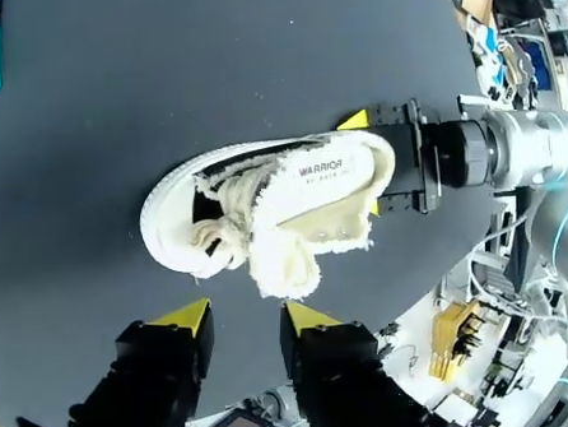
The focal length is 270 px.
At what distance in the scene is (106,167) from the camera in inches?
8.12

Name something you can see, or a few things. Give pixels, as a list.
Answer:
- shoe (271, 205)

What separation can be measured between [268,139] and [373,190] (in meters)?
0.124

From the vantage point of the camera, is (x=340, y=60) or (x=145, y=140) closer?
(x=145, y=140)

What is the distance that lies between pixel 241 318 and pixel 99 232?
0.179 m

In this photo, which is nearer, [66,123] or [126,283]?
[66,123]

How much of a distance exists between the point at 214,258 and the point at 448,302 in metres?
2.184

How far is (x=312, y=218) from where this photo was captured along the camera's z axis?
255mm

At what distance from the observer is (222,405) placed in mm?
302

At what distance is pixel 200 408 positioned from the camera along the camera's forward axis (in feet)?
0.950

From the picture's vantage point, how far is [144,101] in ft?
0.689

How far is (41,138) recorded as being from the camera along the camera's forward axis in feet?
0.560

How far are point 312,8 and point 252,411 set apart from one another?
1.385m

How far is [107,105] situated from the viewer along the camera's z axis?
7.71 inches

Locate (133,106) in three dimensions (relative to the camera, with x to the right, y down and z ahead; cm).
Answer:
(-13.7, -10.0, 20.6)

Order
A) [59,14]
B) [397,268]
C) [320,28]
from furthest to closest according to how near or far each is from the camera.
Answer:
[397,268], [320,28], [59,14]

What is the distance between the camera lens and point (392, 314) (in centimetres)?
40.4

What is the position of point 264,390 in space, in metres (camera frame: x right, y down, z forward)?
(-0.020, 0.254, 0.325)
